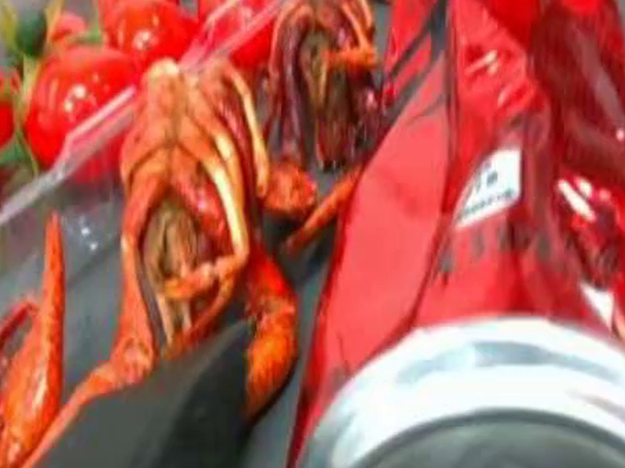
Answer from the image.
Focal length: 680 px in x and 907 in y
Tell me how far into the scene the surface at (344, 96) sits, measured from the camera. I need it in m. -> Approximately 0.191 metres.
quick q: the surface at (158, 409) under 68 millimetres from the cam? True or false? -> False
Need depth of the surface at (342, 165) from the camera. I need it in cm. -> About 18.6 centimetres.
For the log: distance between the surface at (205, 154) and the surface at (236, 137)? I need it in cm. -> The distance is about 0.8 centimetres.
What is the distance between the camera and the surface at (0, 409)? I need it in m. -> Somewhere near 0.137 metres.
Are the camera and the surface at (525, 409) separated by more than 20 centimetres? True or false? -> False
